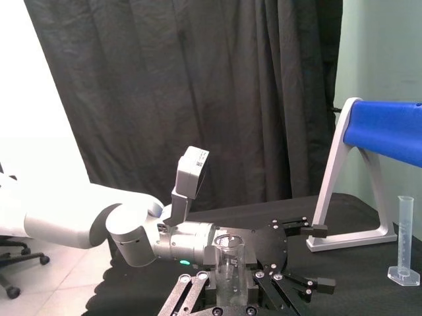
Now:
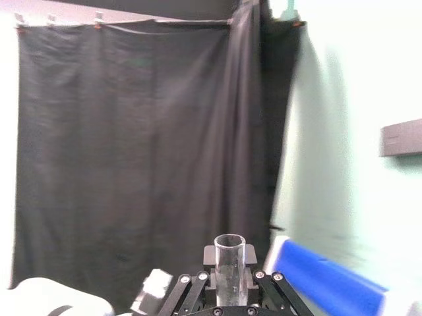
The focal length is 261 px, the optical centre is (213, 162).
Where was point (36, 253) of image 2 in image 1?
[106, 175]
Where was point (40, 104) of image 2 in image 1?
[56, 28]
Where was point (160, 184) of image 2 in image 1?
[200, 87]
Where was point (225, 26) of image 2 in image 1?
out of view
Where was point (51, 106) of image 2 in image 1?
[68, 27]
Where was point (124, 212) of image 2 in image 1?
[171, 124]
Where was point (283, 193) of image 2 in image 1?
[345, 69]
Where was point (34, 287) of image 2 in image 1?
[81, 191]
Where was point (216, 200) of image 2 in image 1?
[264, 89]
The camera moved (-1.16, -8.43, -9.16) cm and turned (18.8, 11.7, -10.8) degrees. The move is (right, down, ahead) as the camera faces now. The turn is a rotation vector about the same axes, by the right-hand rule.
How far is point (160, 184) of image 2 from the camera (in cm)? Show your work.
Match in image 1: (200, 87)
Lens distortion: small
Corrected for the turn = (200, 87) rotated by (-18.8, -11.7, 10.8) degrees = (153, 167)
Parallax in y = 167 - 184 = -17 px
Pixels from centre = 167 - 162 = 5 px
Depth = (focal length · move down - pixels from centre · move ahead) / parallax = (261 · (-8.43) - 5 · (-9.16)) / (-17) = (-2200.23 - (-45.8)) / (-17) = -2154.43 / (-17) = 126.7 cm
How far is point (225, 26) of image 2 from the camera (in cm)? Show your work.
Match in image 1: out of view, so can't triangulate
Depth ≈ 129.2 cm
